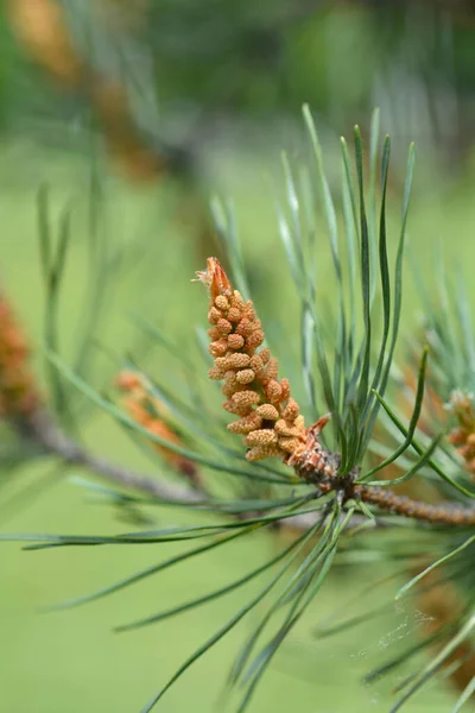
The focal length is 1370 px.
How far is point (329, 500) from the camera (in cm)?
23.7
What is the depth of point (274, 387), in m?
0.228
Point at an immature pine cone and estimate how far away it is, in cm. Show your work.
Pixel: (248, 372)
Edges: (208, 258), (282, 458)
Span in pixels = √((282 − 208)² + (458 − 258)²) = 213 px
Actual span ≈ 3.5 cm
Depth = focal length × actual span ÷ span in pixels = 1370 × 3.5 ÷ 213 = 22.5 cm
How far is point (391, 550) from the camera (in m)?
0.279
